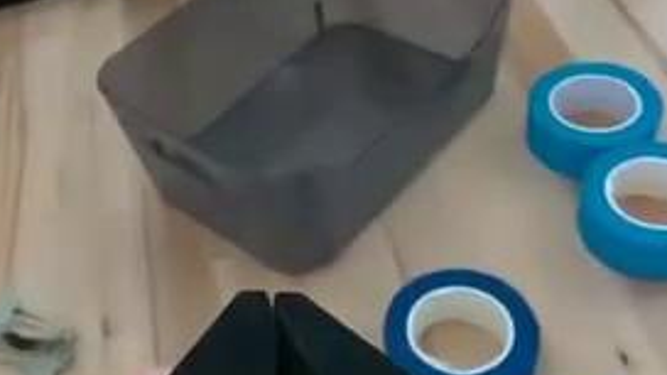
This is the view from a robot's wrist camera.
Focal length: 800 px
Along the optical axis, pixel x=69, y=165 is offset behind pixel x=597, y=202 by 8.7 cm.
